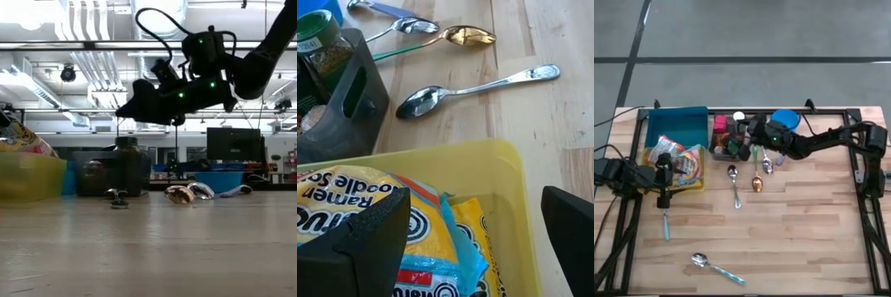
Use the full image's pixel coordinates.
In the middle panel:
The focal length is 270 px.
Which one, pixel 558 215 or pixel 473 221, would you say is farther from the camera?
pixel 473 221

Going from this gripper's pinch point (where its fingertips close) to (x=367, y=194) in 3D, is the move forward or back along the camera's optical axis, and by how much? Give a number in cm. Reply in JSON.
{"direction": "forward", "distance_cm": 3.4}

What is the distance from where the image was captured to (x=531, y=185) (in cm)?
21.7

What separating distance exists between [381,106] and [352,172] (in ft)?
0.539

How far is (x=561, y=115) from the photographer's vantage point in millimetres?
247

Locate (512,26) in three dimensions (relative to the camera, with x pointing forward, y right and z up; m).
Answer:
(0.340, 0.085, 0.157)

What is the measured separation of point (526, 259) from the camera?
0.182 m

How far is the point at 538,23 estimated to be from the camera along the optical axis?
32.9cm

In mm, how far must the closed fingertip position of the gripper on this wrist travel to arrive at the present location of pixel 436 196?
57

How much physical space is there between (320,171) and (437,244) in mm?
73

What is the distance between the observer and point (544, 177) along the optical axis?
0.219m

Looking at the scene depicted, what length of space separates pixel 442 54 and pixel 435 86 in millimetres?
69

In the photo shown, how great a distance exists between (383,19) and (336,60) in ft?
0.752

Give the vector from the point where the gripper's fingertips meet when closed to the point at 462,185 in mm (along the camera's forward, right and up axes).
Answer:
(101, 0, -9)

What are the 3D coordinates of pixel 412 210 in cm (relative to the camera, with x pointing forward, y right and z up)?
(13.8, -1.7, -3.2)

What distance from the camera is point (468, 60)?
0.325 m

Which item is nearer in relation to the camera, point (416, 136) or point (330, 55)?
point (330, 55)

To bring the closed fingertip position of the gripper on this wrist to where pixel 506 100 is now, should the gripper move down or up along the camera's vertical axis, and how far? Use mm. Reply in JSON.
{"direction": "up", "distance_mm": 70}

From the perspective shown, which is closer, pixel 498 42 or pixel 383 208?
pixel 383 208

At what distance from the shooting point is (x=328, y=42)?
0.233m

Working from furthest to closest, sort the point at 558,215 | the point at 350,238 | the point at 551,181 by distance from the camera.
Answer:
the point at 551,181 → the point at 558,215 → the point at 350,238

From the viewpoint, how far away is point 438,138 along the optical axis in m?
0.270

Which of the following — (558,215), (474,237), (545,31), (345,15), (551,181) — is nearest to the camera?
(558,215)

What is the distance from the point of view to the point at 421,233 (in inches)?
5.02

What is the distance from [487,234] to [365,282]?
0.134 meters

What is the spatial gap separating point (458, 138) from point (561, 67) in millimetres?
134

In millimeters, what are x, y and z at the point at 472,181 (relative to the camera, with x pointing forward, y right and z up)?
(207, 21, -26)
